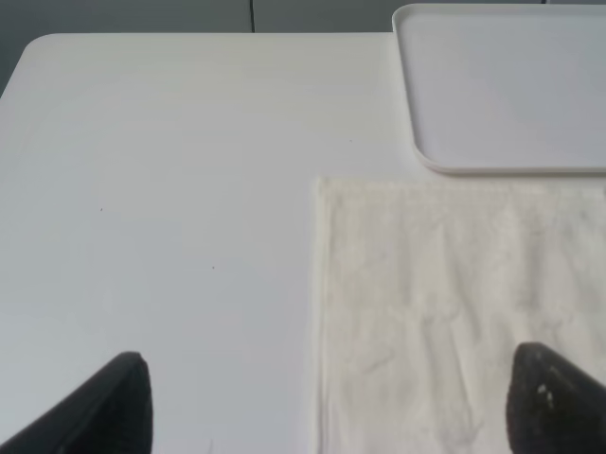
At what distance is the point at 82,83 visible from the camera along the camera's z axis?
0.580 m

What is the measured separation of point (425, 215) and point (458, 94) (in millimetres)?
173

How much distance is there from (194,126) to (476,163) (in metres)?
0.264

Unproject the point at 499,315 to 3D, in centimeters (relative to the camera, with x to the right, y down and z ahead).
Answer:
(14.4, 6.6, 42.3)

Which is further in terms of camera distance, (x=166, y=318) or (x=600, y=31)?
(x=600, y=31)

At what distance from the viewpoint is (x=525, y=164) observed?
528 mm

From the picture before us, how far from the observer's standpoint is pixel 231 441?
1.184 ft

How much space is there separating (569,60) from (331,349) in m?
0.444

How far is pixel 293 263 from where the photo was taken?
45.2 cm

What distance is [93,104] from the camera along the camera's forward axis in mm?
560

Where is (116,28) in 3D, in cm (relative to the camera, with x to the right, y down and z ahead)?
(-22.3, -23.5, 69.7)

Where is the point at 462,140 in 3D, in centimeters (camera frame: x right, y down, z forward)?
(15.1, -7.9, 54.5)

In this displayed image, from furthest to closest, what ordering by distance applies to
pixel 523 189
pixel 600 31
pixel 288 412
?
1. pixel 600 31
2. pixel 523 189
3. pixel 288 412

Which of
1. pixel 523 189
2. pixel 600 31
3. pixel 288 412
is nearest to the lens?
pixel 288 412

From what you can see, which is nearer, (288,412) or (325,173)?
(288,412)

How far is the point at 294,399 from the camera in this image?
380mm

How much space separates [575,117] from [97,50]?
494 mm

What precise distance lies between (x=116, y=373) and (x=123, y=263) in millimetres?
358

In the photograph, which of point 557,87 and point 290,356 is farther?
point 557,87

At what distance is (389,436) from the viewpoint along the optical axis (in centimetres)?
36.6

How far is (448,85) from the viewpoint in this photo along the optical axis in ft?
1.962

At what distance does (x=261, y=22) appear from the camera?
27.53 inches

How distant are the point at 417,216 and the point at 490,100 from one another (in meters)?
0.181
